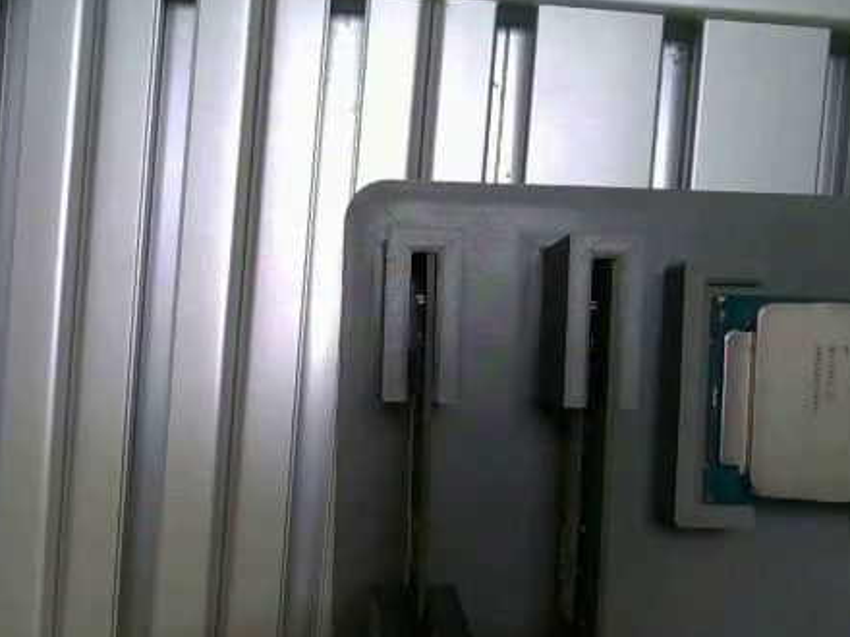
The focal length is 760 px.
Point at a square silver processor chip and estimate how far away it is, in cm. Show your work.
Position in the image: (841, 369)
Opposite edges: (836, 501), (845, 303)
Size in pixels = √((845 - 836)² + (501 - 303)²) = 198 px
True size ≈ 4.2 cm
Depth = focal length × true size / size in pixels = 760 × 4.2 / 198 = 16.1 cm
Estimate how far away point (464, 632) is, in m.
0.128
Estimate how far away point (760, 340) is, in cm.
15.9
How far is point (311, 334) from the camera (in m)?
0.182
